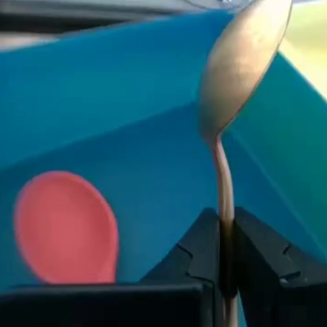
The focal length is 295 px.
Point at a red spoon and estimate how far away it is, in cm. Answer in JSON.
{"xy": [65, 228], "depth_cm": 14.6}
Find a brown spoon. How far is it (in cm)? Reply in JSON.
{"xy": [238, 64], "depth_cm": 9.0}
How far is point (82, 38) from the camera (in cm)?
15.2
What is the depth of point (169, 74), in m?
0.187
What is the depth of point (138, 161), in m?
0.189
